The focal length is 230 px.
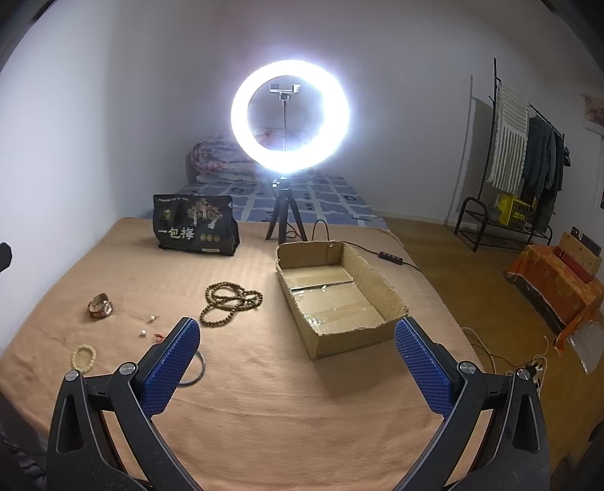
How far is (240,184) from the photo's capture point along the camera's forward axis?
1252 millimetres

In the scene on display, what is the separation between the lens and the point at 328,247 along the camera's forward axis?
53.8 cm

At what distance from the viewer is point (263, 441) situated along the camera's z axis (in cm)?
20.8

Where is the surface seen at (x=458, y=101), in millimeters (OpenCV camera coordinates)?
(1429, -1324, 1363)

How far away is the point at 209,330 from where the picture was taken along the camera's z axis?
35.5 centimetres

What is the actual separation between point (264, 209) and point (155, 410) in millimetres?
904

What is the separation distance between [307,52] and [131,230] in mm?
1630

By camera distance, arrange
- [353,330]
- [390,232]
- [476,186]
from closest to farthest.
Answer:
[353,330] → [390,232] → [476,186]

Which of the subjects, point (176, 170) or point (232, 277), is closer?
point (232, 277)

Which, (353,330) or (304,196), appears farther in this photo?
(304,196)

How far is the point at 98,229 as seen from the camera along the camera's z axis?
1.820 ft

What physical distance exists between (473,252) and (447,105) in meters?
1.269

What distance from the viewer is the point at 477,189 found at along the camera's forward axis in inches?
69.41

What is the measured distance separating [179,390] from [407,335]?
307 mm

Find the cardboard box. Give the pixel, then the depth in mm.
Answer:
(340, 298), 446 mm

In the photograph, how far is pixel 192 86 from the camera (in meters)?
1.010

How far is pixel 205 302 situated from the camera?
1.359 feet

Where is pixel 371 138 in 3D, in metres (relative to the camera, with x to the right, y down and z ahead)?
(0.581, -0.880, 1.600)
